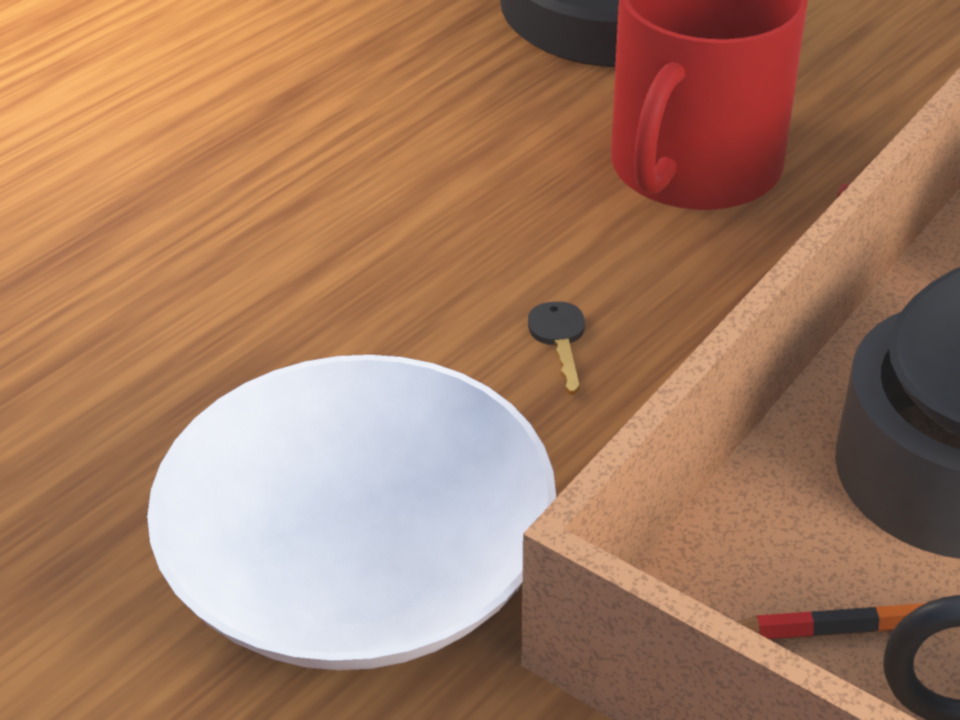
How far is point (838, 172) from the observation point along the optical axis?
815 millimetres

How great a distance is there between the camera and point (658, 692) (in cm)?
54.8

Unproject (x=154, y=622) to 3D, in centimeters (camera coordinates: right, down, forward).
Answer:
(-12.4, 10.0, 61.2)

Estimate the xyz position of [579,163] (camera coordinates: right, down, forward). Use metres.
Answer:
(0.051, -0.101, 0.823)

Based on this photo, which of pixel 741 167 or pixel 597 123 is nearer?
pixel 741 167

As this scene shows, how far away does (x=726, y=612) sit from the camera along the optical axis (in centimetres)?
60.8

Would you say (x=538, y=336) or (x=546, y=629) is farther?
(x=538, y=336)

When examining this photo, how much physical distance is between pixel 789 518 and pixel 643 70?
9.28 inches

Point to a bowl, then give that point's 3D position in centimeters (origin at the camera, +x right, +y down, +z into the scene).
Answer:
[349,510], at (-5.3, 6.1, 64.6)

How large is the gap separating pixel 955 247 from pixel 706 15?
0.173 meters

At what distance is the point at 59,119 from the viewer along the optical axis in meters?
0.858

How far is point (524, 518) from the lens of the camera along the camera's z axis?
0.614 meters

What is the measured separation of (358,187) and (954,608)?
0.405 metres

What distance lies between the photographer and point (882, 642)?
1.958 feet

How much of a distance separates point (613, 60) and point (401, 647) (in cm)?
43.6

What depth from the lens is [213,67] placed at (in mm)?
893

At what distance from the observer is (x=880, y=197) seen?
693mm

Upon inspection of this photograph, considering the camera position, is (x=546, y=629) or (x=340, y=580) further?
(x=340, y=580)
